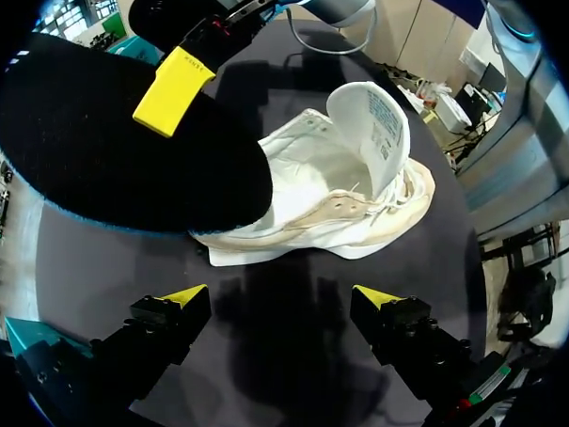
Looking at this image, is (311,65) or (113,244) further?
(311,65)

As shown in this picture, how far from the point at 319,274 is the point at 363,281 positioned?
0.177 ft

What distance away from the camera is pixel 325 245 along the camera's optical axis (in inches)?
6.90

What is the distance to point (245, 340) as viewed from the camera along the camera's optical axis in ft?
0.59

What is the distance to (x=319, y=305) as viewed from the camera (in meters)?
0.20

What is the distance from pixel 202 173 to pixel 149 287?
0.20 metres

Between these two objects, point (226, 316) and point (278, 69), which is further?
point (278, 69)

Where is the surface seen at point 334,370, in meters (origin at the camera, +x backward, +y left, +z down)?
(-0.168, -0.057, 0.177)

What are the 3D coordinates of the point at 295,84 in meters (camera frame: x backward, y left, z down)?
(-0.331, -0.023, -0.253)

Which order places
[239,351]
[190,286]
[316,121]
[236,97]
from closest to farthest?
[316,121], [239,351], [190,286], [236,97]

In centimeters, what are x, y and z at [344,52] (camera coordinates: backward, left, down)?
(-41.4, -17.6, -46.4)

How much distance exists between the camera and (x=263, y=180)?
0.370 feet

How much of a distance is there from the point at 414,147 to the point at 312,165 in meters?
0.23

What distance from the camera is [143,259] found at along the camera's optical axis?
0.20m

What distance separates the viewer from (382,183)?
0.12 metres

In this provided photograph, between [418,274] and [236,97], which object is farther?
[236,97]

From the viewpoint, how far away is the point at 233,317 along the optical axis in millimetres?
189

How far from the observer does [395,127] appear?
88 millimetres

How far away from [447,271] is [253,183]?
0.961 ft

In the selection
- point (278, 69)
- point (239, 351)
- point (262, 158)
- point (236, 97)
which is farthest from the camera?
point (278, 69)

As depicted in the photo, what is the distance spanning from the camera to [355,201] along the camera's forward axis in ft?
0.41

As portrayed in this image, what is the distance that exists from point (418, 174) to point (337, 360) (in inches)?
8.82

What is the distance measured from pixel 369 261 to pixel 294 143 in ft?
0.51
